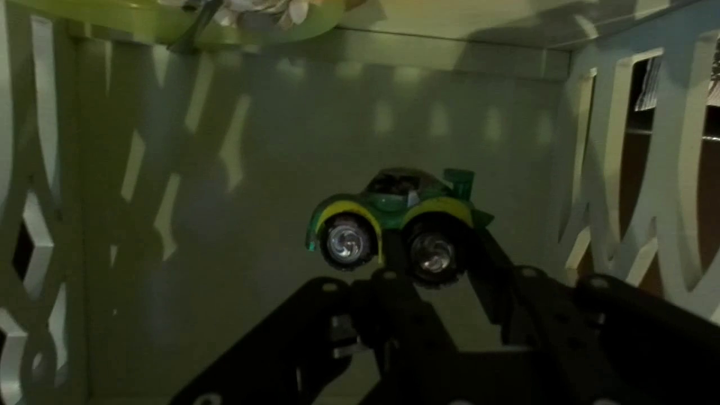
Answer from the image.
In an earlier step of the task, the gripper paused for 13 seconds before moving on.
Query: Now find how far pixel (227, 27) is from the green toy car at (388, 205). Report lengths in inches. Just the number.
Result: 6.8
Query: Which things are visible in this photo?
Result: The photo shows a green and yellow toy car, a black gripper, pale panels with cut-out openings, and part of a yellow-green object at the top.
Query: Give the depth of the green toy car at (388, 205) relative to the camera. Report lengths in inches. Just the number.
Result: 6.9
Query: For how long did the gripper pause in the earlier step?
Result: 13 seconds
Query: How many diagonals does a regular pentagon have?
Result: A regular pentagon has five diagonals.
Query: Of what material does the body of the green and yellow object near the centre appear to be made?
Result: It appears to be made of plastic.
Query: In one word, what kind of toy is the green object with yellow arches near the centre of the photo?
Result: Car
